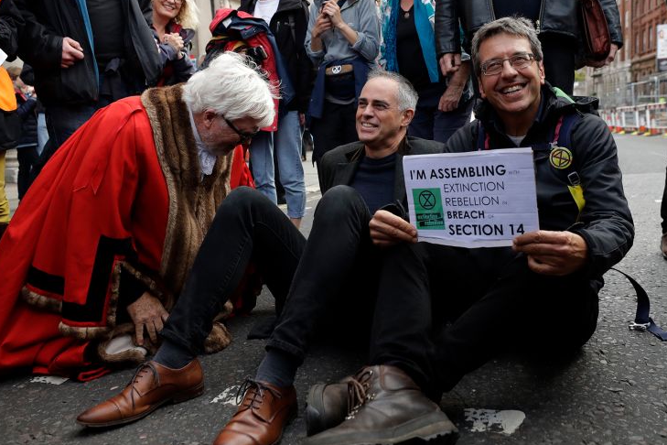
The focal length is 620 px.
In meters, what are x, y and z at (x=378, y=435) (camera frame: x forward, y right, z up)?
(1.50, 0.11, -0.51)

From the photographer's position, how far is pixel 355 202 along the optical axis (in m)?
2.02

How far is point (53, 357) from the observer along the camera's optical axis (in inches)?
91.2

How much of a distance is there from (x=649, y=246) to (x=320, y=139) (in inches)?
89.9

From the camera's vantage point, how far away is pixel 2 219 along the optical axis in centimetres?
315

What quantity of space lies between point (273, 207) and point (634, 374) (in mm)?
1371

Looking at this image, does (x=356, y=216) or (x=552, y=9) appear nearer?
(x=356, y=216)

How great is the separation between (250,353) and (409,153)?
1100 millimetres

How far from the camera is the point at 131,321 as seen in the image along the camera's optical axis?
2394mm

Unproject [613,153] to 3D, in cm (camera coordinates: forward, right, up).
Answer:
(201, 90, 22)

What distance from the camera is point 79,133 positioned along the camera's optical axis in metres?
2.44

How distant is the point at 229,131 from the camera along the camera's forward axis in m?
2.45

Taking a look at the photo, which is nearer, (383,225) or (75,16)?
(383,225)

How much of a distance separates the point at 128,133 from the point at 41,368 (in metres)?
0.94

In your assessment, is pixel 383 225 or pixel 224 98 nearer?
pixel 383 225

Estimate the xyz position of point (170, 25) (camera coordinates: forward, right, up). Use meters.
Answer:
(4.70, -1.24, 1.50)

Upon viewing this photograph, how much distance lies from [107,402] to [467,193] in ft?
4.12

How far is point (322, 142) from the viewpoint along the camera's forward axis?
434 cm

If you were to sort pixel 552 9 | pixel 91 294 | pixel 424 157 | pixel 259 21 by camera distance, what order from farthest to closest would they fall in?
pixel 259 21, pixel 552 9, pixel 91 294, pixel 424 157

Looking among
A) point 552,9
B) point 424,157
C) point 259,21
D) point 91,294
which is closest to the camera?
point 424,157

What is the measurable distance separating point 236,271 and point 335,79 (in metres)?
2.42

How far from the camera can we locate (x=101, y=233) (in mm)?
2249

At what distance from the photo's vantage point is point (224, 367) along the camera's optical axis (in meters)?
2.40
